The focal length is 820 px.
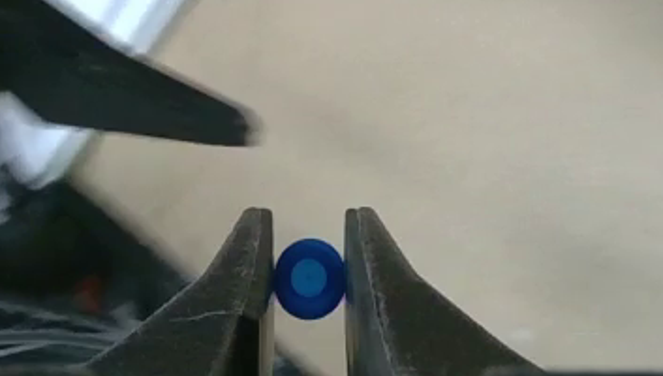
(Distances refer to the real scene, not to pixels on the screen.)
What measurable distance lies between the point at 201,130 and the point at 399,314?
5.60 inches

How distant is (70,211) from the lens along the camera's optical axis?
0.594 metres

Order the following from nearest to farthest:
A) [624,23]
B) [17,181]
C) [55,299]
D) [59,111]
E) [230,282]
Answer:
1. [230,282]
2. [59,111]
3. [624,23]
4. [55,299]
5. [17,181]

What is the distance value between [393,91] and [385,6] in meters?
0.039

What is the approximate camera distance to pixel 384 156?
1.282 ft

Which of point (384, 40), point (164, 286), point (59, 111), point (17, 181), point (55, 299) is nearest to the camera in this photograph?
point (59, 111)

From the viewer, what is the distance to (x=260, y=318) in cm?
9.7

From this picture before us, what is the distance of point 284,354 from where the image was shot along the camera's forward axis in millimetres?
472

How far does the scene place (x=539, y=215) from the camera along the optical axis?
0.338m

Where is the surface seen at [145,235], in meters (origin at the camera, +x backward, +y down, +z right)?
(-0.554, 0.032, -0.126)

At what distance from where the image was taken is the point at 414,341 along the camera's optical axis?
86mm

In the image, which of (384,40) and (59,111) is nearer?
(59,111)

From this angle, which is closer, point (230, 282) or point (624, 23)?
point (230, 282)

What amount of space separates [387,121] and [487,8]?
7.6 cm

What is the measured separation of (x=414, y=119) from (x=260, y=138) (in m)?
0.110

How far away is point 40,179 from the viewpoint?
61.3 cm

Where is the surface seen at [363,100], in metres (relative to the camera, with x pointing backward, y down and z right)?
(-0.392, -0.042, 0.015)

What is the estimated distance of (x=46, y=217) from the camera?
23.49 inches

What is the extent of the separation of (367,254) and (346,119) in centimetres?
28.9

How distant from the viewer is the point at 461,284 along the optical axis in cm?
37.5

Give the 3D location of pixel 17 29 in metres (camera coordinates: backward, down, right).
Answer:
(-0.198, -0.039, -0.078)

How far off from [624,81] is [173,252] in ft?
1.066
